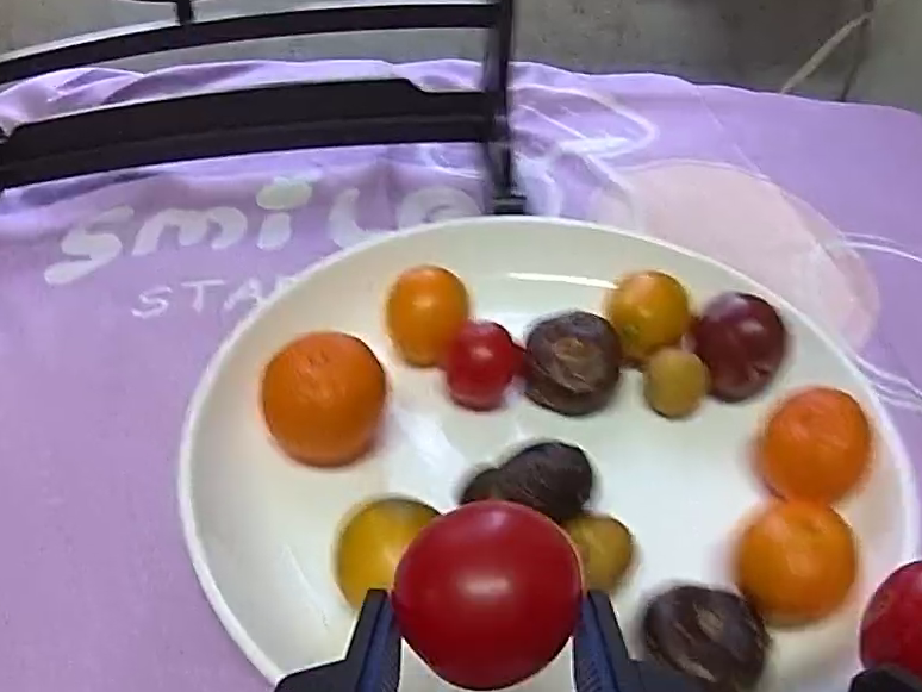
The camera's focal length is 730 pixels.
**Question:** Which way in the image should the dark purple tomato at pixel (735, 334) be dragged so it ends up nearer the red cherry tomato at pixel (484, 597), right or left?
a. right
b. left
**Answer:** b

**Question:** Rotate the picture 270 degrees clockwise. Does the dark purple tomato at pixel (735, 334) end up below or above the red cherry tomato at pixel (484, 597)?
a. above
b. below
**Answer:** a

**Question:** Sorting detections by x descending, would the white plate at pixel (259, 516) come after or before an object sitting exactly at the image centre?
a. after
b. before
**Answer:** a

